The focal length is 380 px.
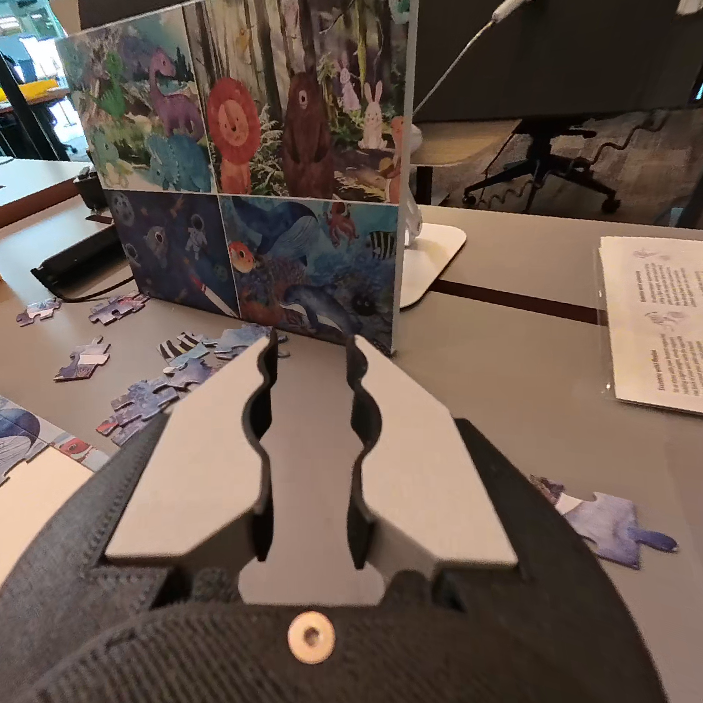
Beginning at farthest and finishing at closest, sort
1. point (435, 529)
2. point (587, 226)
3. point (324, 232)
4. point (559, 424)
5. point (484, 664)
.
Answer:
point (587, 226) > point (324, 232) > point (559, 424) > point (435, 529) > point (484, 664)

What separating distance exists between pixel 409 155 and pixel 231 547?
0.23m

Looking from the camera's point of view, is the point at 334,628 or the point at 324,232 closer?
the point at 334,628

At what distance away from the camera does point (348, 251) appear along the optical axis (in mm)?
273

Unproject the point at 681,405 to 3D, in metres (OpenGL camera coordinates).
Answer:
(0.188, -0.032, -0.243)

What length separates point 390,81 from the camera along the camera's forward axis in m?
0.21

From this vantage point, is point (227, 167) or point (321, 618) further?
point (227, 167)

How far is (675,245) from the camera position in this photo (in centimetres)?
37.5

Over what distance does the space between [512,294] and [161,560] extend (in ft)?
1.13

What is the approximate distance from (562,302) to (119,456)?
1.123ft

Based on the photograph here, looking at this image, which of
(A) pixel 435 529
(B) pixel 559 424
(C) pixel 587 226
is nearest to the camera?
(A) pixel 435 529

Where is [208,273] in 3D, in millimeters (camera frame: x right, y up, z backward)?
(-136, 72, -348)

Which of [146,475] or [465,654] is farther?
[146,475]

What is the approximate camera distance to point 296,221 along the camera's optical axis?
0.28 metres

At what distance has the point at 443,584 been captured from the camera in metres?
0.06

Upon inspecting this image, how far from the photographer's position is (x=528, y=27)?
0.707 feet

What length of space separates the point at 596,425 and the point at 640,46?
0.19 metres

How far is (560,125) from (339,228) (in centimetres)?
194.4

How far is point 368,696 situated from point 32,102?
474.5cm

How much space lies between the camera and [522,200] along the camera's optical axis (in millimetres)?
2058

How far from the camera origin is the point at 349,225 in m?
0.26

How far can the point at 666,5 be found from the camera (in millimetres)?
197

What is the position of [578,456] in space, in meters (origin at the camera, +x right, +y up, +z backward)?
(0.124, -0.059, -0.227)
